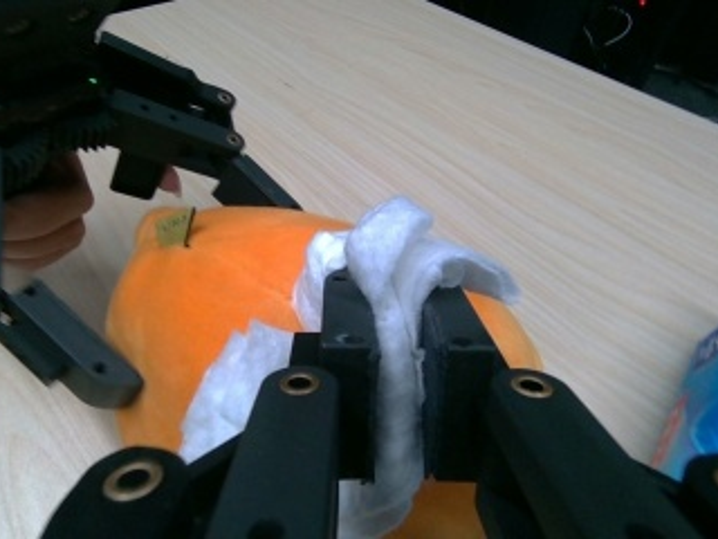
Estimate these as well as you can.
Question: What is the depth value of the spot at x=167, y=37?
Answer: Roughly 46.1 cm

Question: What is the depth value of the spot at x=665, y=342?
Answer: Roughly 25.9 cm

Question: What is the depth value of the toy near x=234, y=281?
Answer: Roughly 11.5 cm

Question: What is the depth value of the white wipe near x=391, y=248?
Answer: Roughly 9.0 cm

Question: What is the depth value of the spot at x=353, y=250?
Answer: Roughly 9.1 cm

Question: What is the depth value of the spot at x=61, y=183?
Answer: Roughly 17.5 cm

